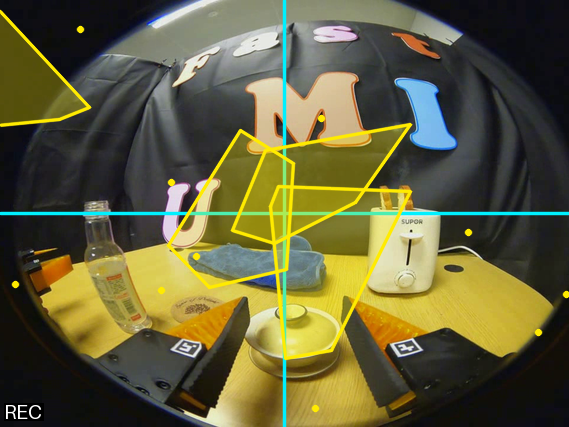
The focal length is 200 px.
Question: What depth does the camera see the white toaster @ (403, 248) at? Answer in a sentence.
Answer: The distance between the camera and the white toaster @ (403, 248) comes out to 26.1 cm.

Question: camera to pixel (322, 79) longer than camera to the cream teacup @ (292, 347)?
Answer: yes

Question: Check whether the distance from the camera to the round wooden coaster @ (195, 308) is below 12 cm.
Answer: no

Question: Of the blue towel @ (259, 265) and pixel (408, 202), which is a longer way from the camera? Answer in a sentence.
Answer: Between pixel (408, 202) and the blue towel @ (259, 265), the one that lies farther from the camera is the blue towel @ (259, 265).

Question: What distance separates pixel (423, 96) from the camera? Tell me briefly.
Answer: Pixel (423, 96) has a depth from the camera of 35.8 cm.

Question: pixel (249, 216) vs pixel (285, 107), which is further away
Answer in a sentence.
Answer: In terms of distance to the camera, between pixel (249, 216) and pixel (285, 107) the larger belongs to pixel (249, 216).

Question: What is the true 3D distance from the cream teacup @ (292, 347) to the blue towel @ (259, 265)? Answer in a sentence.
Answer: The distance of the cream teacup @ (292, 347) from the blue towel @ (259, 265) is about 29.9 cm.

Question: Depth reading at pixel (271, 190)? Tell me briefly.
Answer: The camera sees pixel (271, 190) at a depth of 59.8 cm.

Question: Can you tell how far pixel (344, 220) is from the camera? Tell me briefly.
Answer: The picture puts pixel (344, 220) at a depth of 53.6 cm.

